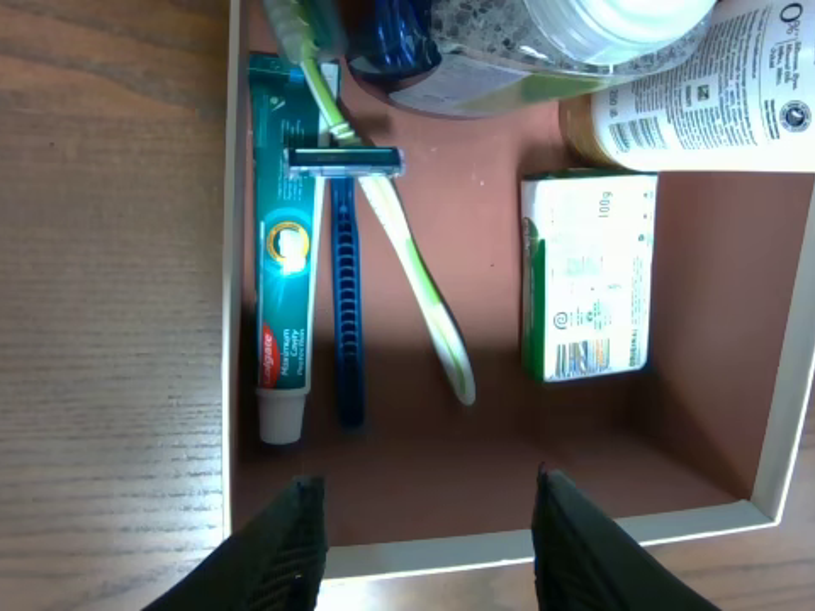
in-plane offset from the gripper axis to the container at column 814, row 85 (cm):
right: 9.8 and up: 6.2
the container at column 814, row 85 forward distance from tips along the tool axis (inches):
2.9
